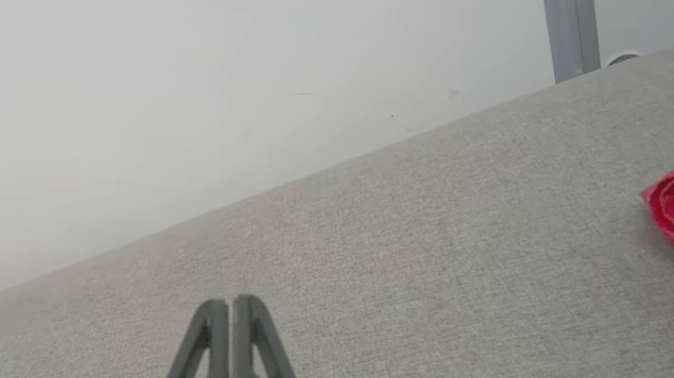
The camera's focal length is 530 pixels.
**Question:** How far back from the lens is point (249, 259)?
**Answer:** Depth: 0.368 m.

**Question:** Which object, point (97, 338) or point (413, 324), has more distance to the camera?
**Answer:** It would be point (97, 338).

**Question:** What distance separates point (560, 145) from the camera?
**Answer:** It's about 0.378 m away.

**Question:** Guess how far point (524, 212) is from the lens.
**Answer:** That's 0.328 m.

